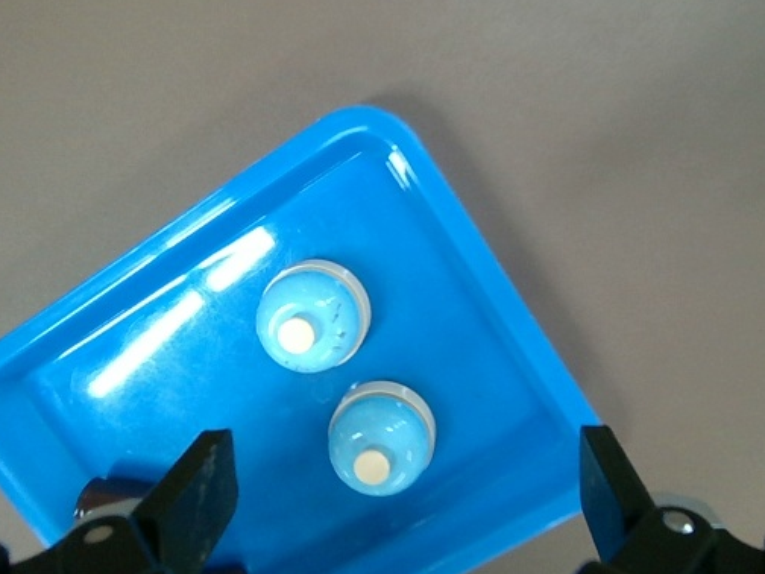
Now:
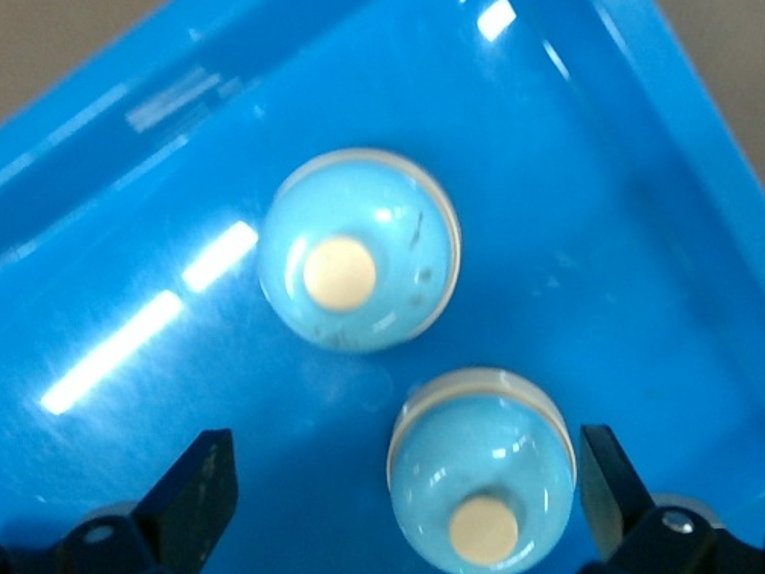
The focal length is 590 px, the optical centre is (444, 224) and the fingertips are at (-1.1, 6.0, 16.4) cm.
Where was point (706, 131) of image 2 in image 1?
[485, 264]
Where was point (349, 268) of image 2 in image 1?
[301, 332]
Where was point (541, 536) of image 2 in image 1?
[407, 473]
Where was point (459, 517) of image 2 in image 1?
[359, 461]
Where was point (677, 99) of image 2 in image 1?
[468, 247]
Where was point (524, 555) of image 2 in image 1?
[397, 483]
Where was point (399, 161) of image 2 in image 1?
[334, 269]
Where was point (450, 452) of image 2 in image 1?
[358, 426]
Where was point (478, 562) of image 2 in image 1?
[369, 485]
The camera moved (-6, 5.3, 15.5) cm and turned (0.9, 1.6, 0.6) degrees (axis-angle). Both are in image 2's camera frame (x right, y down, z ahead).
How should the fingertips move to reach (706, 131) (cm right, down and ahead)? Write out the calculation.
In image 1: (485, 264)
Lens distortion: small
Corrected for the turn = (485, 264) rotated by (-0.9, -1.6, -0.6) degrees = (469, 273)
Disparity in x = 469 − 706 = -237 px
Pixels from centre = 469 − 444 = 25 px
Depth = (focal length × move right − pixels from centre × move ahead) ÷ disparity = (590 × (-6) − 25 × 15.5) ÷ (-237) = (-3540 − 387.5) ÷ (-237) = -3927.5 ÷ (-237) = 16.6 cm
Right of the camera = (x − centre x) × depth ÷ focal length = (706 − 444) × 16.6 ÷ 590 = 7.4 cm
Down from the camera = (y − centre y) × depth ÷ focal length = (131 − 224) × 16.6 ÷ 590 = -2.6 cm
Offset = (right, down, depth) − fingertips = (7.4, -2.6, 16.6) − (-1.1, 6.0, 16.4) = (8.5, -8.6, 0.2) cm
Between the fingers? no
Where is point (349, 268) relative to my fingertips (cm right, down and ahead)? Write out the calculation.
In image 1: (301, 332)
Lens distortion: small
Corrected for the turn = (301, 332) rotated by (-0.9, -1.6, -0.6) degrees = (284, 344)
Disparity in y = 344 − 268 = 76 px
Pixels from centre = 344 − 224 = 120 px
Depth = (focal length × move down − pixels from centre × move ahead) ÷ disparity = (590 × 5.3 − 120 × 15.5) ÷ 76 = (3127 − 1860) ÷ 76 = 1267 ÷ 76 = 16.7 cm
Right of the camera = (x − centre x) × depth ÷ focal length = (349 − 444) × 16.7 ÷ 590 = -2.7 cm
Down from the camera = (y − centre y) × depth ÷ focal length = (268 − 224) × 16.7 ÷ 590 = 1.2 cm
Offset = (right, down, depth) − fingertips = (-2.7, 1.2, 16.7) − (-1.1, 6.0, 16.4) = (-1.6, -4.8, 0.3) cm
Between the fingers? no
